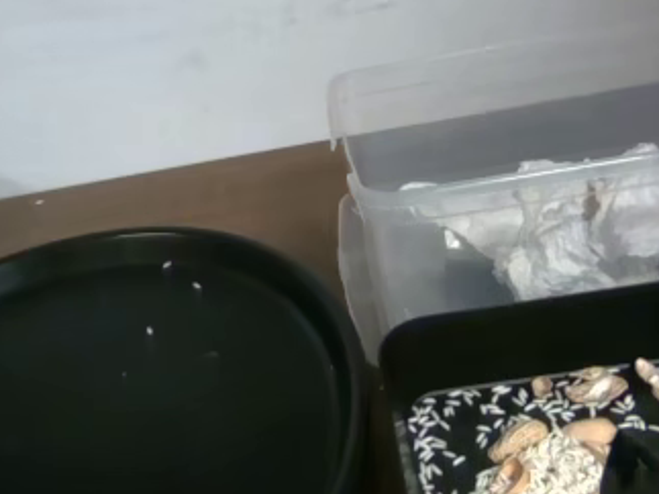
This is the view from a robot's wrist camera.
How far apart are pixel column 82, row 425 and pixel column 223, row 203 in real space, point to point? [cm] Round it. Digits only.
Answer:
24
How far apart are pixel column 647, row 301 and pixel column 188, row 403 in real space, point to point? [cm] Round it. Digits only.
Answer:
23
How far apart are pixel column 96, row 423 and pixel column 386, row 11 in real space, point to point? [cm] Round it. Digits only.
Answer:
41
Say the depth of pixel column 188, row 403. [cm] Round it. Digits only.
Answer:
35
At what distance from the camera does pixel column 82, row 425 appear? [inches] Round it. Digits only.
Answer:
14
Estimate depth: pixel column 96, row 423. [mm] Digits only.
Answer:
347
